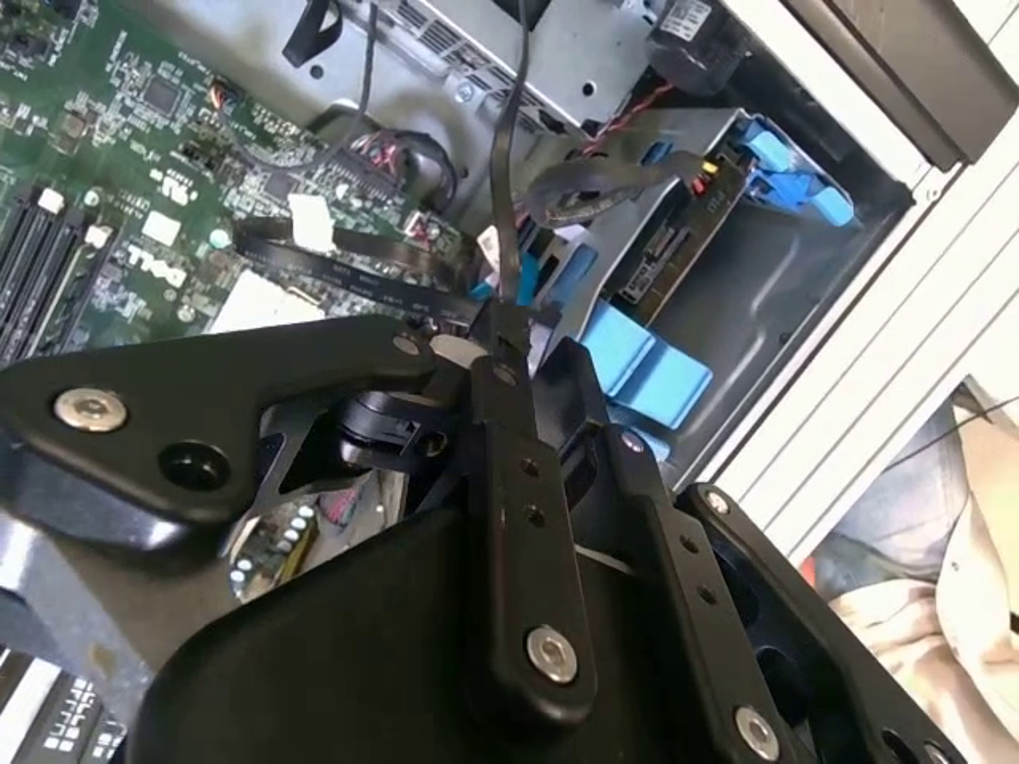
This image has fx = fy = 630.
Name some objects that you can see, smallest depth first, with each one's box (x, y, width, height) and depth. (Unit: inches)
1. black ribbon cable: [283, 0, 61, 68]; 8.7 in
2. black memory slot: [0, 210, 89, 154]; 10.6 in
3. green motherboard: [0, 0, 465, 364]; 11.0 in
4. black memory slot: [29, 237, 86, 118]; 11.1 in
5. beige cloth: [831, 500, 188, 264]; 26.8 in

